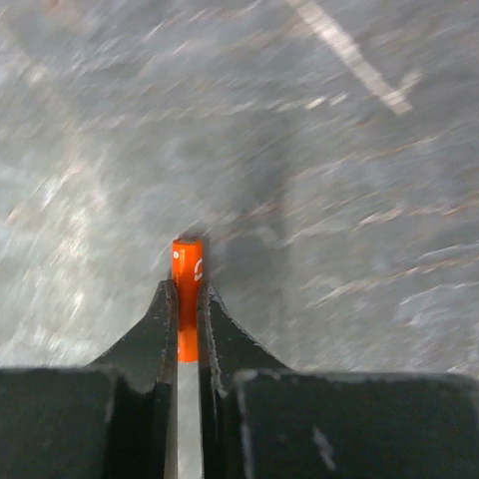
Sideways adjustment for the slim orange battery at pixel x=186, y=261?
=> left: 1 millimeter
